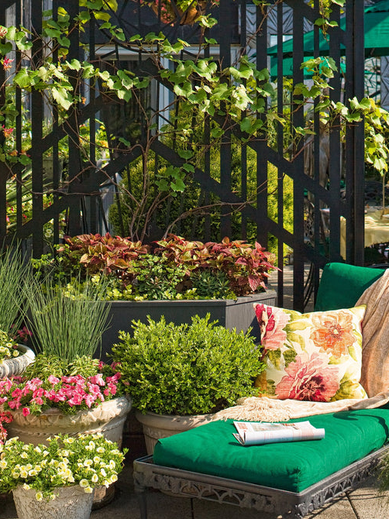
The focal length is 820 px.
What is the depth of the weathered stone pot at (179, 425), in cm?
370.9
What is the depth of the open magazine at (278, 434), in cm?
318.0
